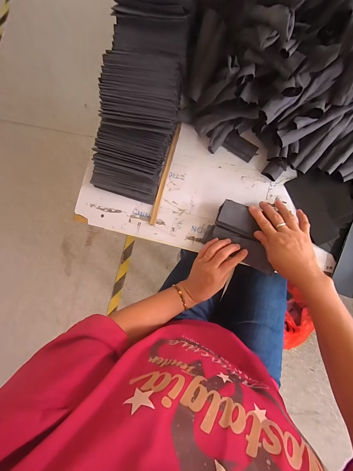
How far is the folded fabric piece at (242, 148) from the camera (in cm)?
46.0
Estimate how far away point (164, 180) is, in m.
0.473
